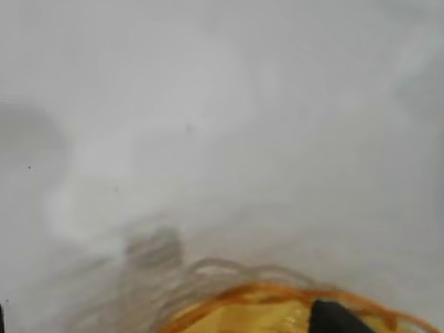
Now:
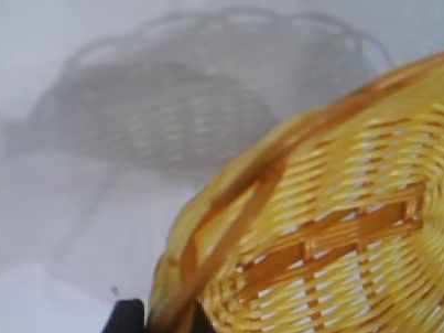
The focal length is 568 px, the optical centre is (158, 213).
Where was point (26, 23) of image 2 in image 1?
[184, 179]
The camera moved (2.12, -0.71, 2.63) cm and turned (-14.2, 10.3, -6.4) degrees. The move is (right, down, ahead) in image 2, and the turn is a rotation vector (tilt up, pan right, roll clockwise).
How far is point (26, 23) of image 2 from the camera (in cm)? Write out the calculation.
Match in image 1: (184, 179)
Lens distortion: small
With the camera's turn undone = (184, 179) rotated by (14.2, -10.3, 6.4) degrees = (92, 29)
Disparity in x = 92 − 26 = 66 px
Pixels from centre = 92 − 158 = -66 px
Depth = (focal length × move right − pixels from centre × move ahead) ÷ disparity = (568 × 2.12 − (-66) × 2.63) ÷ 66 = (1204.16 − (-173.58)) ÷ 66 = 1377.74 ÷ 66 = 20.9 cm
